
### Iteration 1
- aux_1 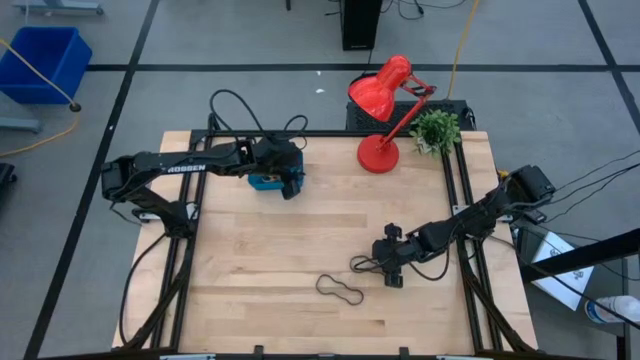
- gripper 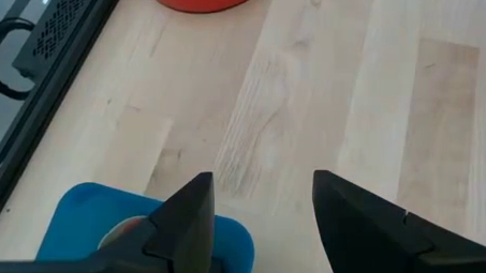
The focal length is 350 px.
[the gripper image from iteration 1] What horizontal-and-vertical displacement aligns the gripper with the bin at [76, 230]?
Roughly 11.1 cm to the left and 8.9 cm down.

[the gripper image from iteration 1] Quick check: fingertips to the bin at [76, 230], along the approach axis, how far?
Approximately 9.2 cm.


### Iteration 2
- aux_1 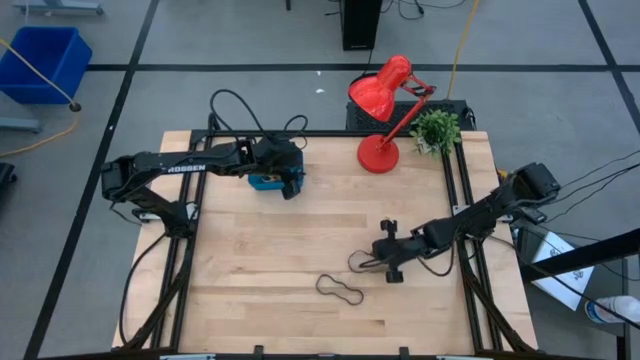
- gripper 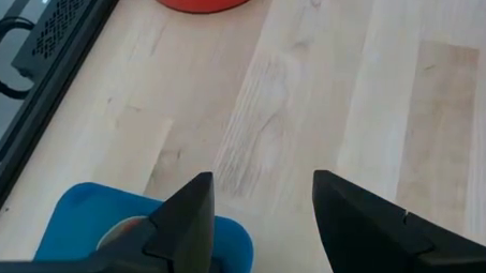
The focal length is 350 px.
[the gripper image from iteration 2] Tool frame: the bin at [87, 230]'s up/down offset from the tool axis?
Just 9.2 cm down.

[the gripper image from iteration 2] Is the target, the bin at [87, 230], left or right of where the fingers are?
Left!

